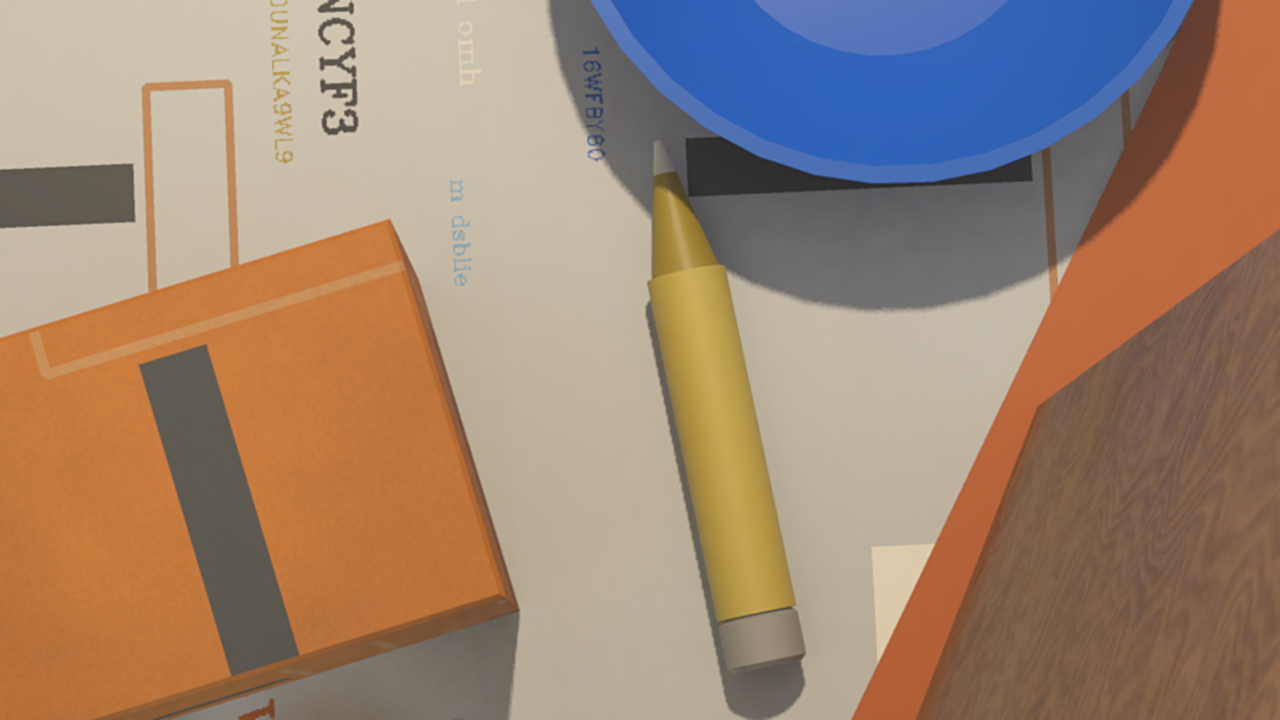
The real-world distance between the marker at pixel (x=719, y=435) and pixel (x=295, y=195) is approximately 90 millimetres.
Along the camera's viewing axis, pixel (x=295, y=195) is 650 millimetres out.
In this image, the depth of the marker at pixel (x=719, y=435) is roughly 632 millimetres.
The camera's distance to pixel (x=67, y=459) comes out to 563 millimetres.
In camera coordinates, pixel (x=71, y=320) has a depth of 566 millimetres.
Looking through the camera, pixel (x=68, y=281) is about 649 millimetres away.
